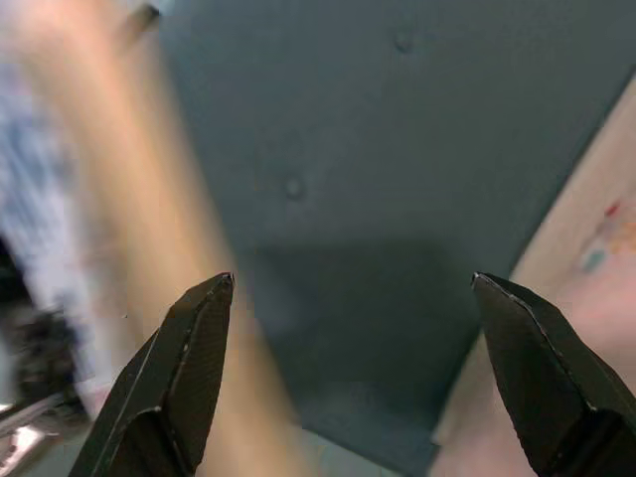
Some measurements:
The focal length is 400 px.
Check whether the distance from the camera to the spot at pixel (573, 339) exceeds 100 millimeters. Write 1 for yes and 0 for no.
0
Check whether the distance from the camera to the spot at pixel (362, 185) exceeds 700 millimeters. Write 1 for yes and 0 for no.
0
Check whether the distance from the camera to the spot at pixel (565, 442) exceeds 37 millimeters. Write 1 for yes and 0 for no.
1
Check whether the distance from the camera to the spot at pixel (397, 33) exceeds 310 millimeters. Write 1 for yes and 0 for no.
1
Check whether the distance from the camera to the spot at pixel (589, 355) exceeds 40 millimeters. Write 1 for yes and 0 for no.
1
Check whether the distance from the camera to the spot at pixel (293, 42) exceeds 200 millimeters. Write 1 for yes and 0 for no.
1
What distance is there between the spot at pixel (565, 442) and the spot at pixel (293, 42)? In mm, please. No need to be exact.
The spot at pixel (565, 442) and the spot at pixel (293, 42) sit about 458 millimeters from each other.
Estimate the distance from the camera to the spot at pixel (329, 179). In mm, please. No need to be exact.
The distance between the camera and the spot at pixel (329, 179) comes out to 474 millimeters.
